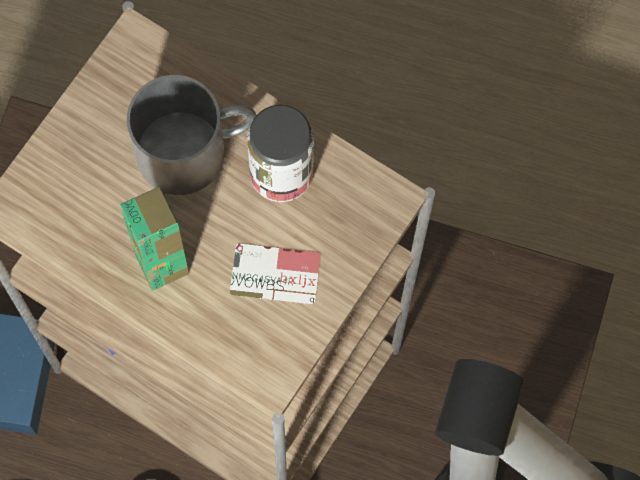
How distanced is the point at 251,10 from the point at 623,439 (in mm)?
1019

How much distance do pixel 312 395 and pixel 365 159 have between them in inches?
12.15

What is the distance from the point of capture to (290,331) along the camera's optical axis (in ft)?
6.020

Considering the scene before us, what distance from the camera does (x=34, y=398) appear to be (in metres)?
2.462

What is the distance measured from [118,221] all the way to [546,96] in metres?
1.589

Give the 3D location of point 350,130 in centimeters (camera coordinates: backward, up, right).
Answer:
(-329.0, 19.6, 5.5)

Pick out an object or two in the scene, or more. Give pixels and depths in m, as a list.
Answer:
- card (275,273): 1.851 m
- box (155,238): 1.693 m

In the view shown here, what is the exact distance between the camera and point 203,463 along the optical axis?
2.491 m

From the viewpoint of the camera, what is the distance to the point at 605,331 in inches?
125.56

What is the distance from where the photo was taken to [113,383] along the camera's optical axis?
8.269ft

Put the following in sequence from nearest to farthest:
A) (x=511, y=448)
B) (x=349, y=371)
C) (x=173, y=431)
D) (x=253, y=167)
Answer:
1. (x=253, y=167)
2. (x=511, y=448)
3. (x=349, y=371)
4. (x=173, y=431)

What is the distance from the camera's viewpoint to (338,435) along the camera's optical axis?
2.513 m

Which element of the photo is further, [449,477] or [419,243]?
[449,477]

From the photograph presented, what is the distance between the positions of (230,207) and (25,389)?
0.707 metres

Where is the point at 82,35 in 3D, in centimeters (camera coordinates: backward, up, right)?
(-333.7, 37.1, -43.1)

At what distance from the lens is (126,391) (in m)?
2.517

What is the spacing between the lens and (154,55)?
6.292 feet

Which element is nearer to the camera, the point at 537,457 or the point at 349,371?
the point at 537,457
